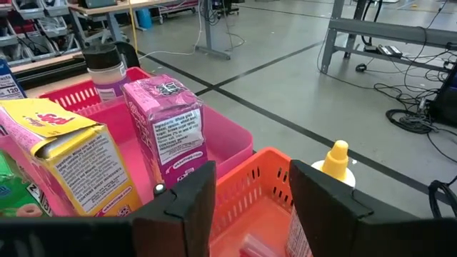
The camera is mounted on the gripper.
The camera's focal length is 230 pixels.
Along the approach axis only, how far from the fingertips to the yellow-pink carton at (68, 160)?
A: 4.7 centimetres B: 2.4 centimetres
B
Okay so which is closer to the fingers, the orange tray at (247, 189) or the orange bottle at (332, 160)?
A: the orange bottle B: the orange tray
A
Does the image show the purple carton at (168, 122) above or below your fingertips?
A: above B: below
A
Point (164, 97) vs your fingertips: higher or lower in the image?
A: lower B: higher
B
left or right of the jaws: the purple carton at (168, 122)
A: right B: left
B
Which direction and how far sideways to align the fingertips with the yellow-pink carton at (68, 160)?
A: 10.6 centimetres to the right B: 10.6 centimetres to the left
B
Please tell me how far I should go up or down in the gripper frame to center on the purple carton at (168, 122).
0.5 centimetres up
